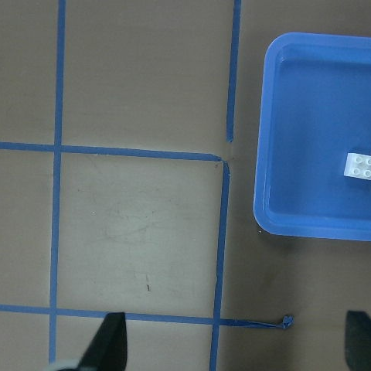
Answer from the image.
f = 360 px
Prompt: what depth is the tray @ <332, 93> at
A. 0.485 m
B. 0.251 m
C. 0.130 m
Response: A. 0.485 m

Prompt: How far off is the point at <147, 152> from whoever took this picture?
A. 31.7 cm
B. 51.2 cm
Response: B. 51.2 cm

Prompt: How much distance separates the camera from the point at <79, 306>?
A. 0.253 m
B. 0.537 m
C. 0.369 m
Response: B. 0.537 m

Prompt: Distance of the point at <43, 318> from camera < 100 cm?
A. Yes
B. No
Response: A. Yes

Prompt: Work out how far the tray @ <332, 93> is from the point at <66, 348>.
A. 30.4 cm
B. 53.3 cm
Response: B. 53.3 cm

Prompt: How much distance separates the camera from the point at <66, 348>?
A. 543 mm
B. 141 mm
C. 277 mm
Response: A. 543 mm

